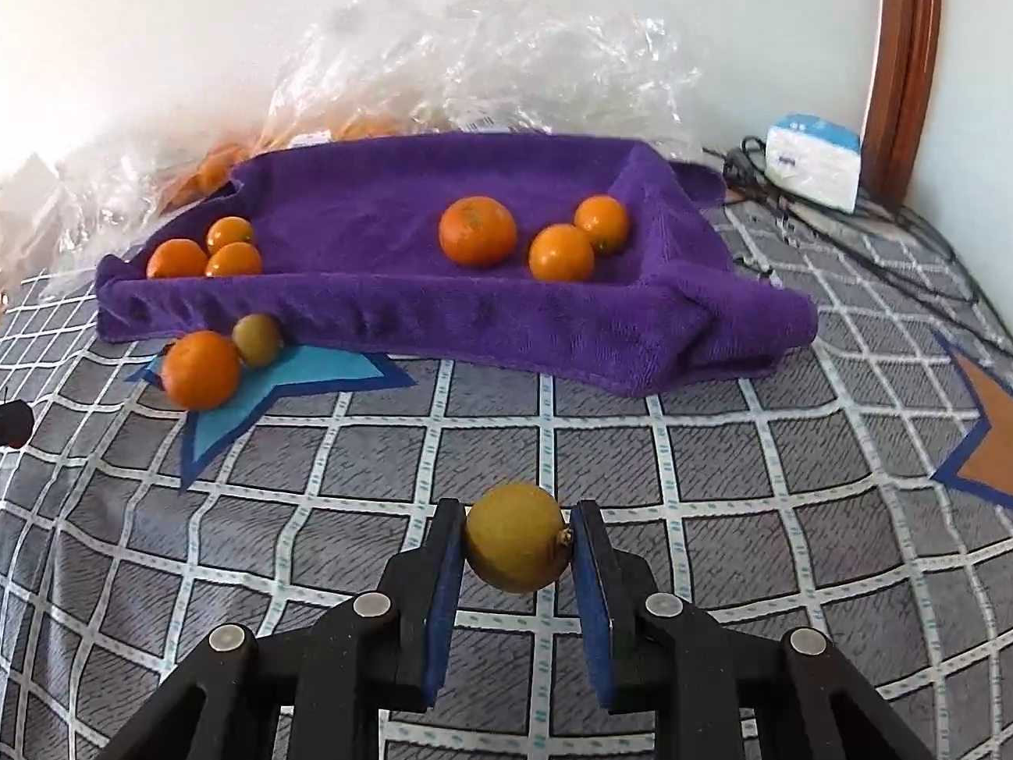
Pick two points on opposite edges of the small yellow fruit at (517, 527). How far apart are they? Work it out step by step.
Actual size ≈ 2.7 cm
Edges: (517, 481), (517, 594)
Apparent size = 594 - 481 = 113 px
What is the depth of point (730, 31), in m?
0.37
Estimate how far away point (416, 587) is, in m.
0.08
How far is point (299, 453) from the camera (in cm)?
17.5
